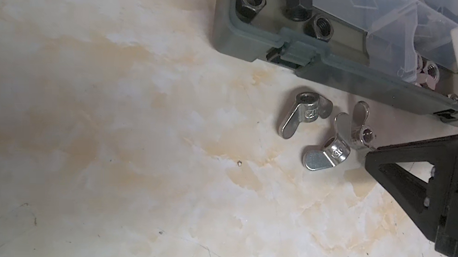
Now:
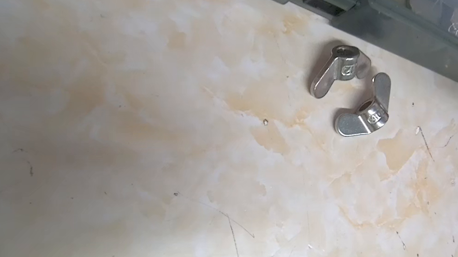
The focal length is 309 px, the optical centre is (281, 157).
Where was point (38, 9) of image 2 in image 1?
[41, 86]
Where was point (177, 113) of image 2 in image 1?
[160, 162]
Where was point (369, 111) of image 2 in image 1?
[332, 147]
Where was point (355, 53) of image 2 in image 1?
[316, 99]
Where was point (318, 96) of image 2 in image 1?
[286, 137]
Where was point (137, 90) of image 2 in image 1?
[125, 145]
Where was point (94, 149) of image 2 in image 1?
[89, 198]
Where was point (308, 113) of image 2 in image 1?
[278, 152]
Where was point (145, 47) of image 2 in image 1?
[131, 108]
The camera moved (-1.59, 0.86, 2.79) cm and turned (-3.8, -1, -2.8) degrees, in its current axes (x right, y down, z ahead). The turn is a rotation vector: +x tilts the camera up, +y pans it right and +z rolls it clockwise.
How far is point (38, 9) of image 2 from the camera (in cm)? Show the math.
In image 1: (41, 86)
Lens distortion: small, but non-square pixels can throw off triangulation
Estimated depth ≈ 13.7 cm
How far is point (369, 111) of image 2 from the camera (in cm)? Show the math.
In image 1: (332, 147)
Lens distortion: small
Corrected for the turn = (332, 147) rotated by (3.8, 1, 2.8) degrees = (339, 129)
Disparity in x = 339 - 369 = -30 px
Pixels from centre = 339 - 281 = 58 px
Depth = (focal length · move right - pixels from centre · move ahead) / disparity = (309 · (-1.59) - 58 · 2.79) / (-30) = (-491.31 - 161.82) / (-30) = -653.13 / (-30) = 21.8 cm
